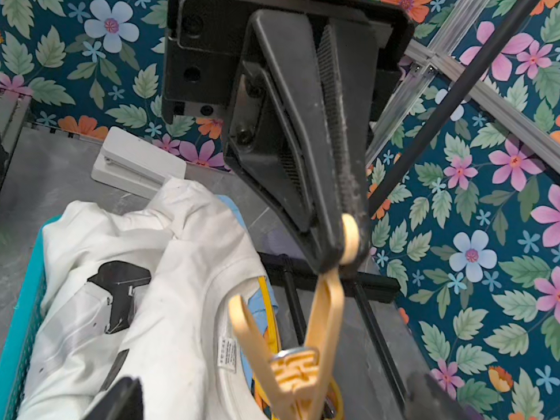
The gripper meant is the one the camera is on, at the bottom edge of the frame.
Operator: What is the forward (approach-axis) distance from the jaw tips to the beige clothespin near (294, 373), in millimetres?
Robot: 15 mm
